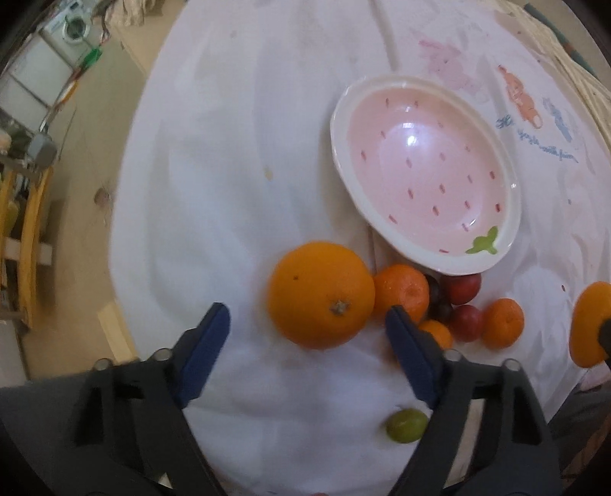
- Which is at less depth: the surface at (489, 237) or the surface at (383, 408)?
(a) the surface at (383, 408)
(b) the surface at (489, 237)
- a
- Quick one: depth of the surface at (279, 54)?
(a) 177 mm
(b) 93 mm
- a
- What depth does the camera see the surface at (446, 193) at?
(a) 183 mm
(b) 313 mm
- a
- Between the surface at (362, 101) and the surface at (129, 300), what's the distance?
(a) 265 mm
(b) 541 mm
- a
- What depth would a depth sensor at the camera report for the surface at (129, 300)?
(a) 34 mm
(b) 154 mm
(c) 73 mm
(d) 328 mm
- b
- How far back from the lens is the surface at (433, 195)?
(a) 89 mm
(b) 373 mm
(c) 182 mm
- c
